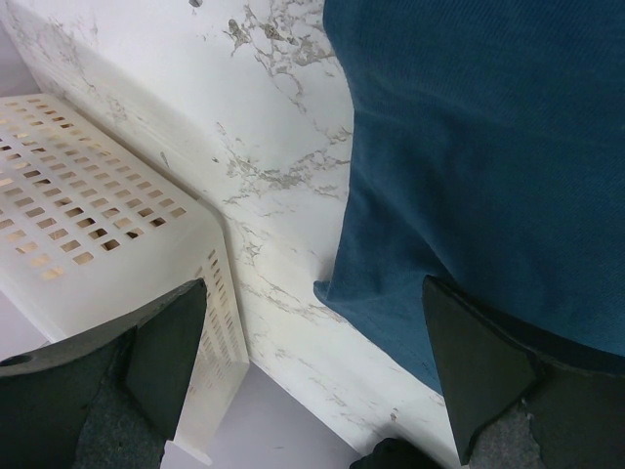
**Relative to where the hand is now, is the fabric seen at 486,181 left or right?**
right

